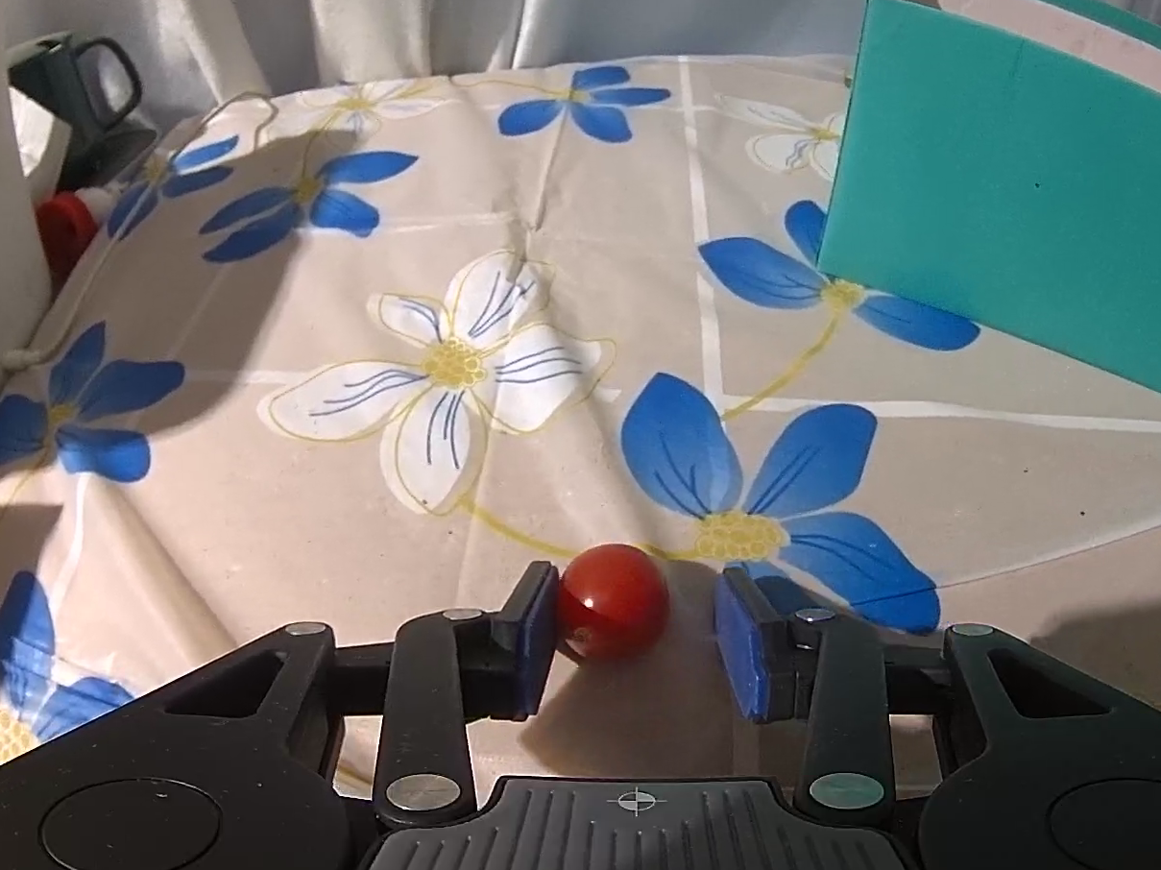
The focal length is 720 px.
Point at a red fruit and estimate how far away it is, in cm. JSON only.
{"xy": [613, 597], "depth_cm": 13.6}
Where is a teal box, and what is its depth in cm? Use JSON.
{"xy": [1055, 173], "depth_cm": 19.6}
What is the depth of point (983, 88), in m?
0.190
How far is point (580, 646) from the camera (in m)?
0.142
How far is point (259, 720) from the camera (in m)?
0.067
